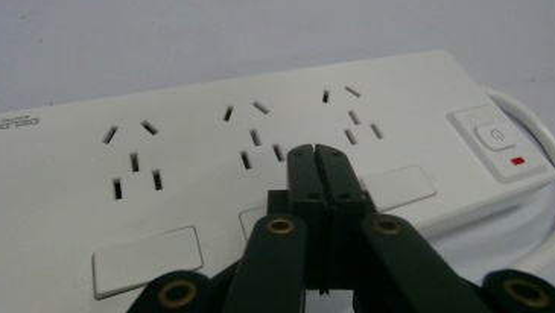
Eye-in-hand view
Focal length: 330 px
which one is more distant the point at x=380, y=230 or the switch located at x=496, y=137 the switch located at x=496, y=137
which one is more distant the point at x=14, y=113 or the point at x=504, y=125 the point at x=504, y=125
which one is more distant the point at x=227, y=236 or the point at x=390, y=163 the point at x=390, y=163
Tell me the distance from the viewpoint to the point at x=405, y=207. 11.9cm
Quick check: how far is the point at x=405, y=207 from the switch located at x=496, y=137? 6.0cm
